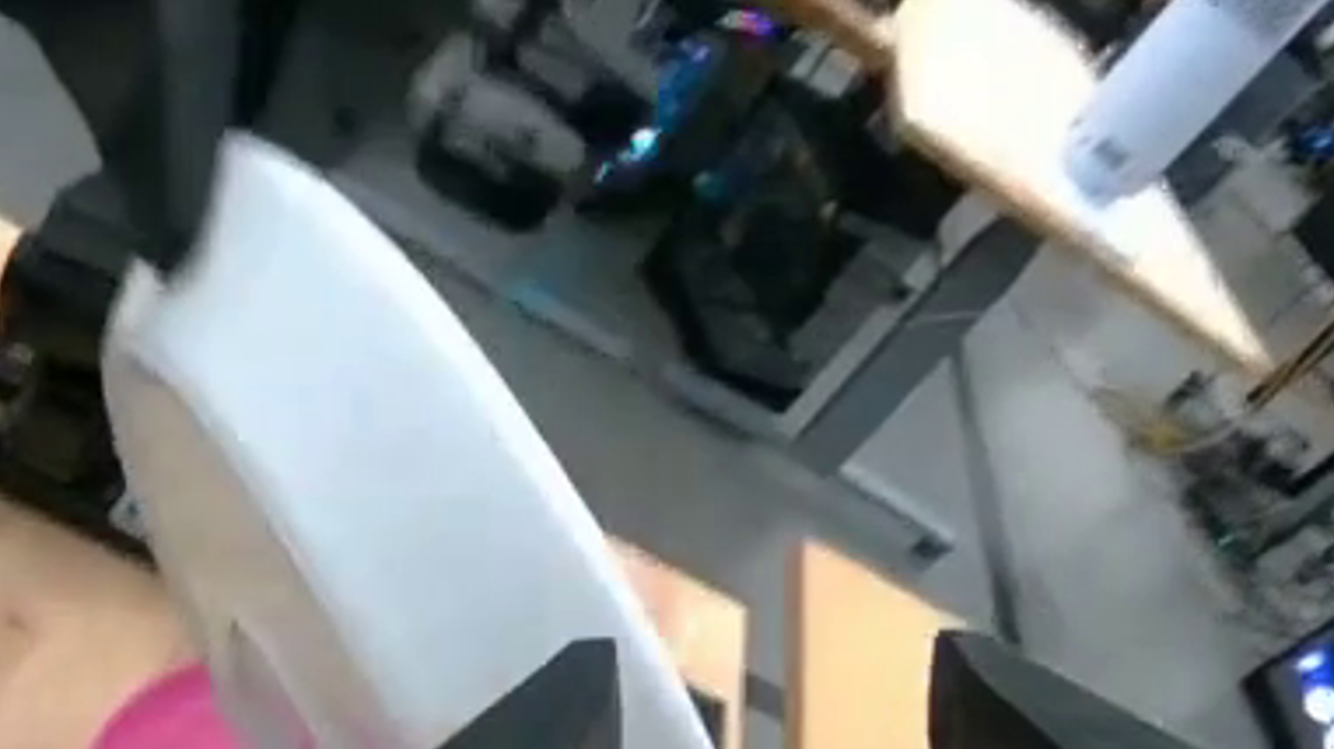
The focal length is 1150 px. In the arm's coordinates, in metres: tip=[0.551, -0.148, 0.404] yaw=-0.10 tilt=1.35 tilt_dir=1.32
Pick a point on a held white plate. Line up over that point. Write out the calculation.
Held white plate: pixel (362, 547)
Going straight down, the gripper lands: below the picture
Offset right in the picture ≈ -0.034 m
Offset up in the picture ≈ 0.047 m
Picture right, in the arm's axes = (cos(yaw), sin(yaw)) = (cos(-0.10), sin(-0.10)) = (0.995, -0.100)
Picture up, in the arm's axes = (-sin(yaw), cos(yaw)) = (0.100, 0.995)
Move = offset right × picture right + offset up × picture up = -0.034 × (0.995, -0.100) + 0.047 × (0.100, 0.995) = (-0.029, 0.050) m
New position = tip + move = (0.551, -0.148) + (-0.029, 0.050) = (0.522, -0.098) m
Distance to move = √((-0.029)² + 0.050²) = 0.058 m
Lined up before moving (within 0.02 m)? 0.058 ≥ 0.02, so no
